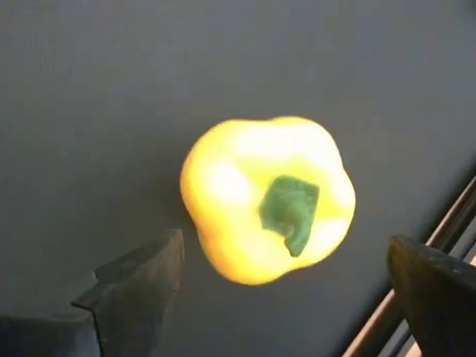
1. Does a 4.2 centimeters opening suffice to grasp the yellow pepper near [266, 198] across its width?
no
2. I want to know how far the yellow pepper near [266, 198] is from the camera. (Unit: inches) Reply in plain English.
The camera sees the yellow pepper near [266, 198] at a depth of 5.3 inches.
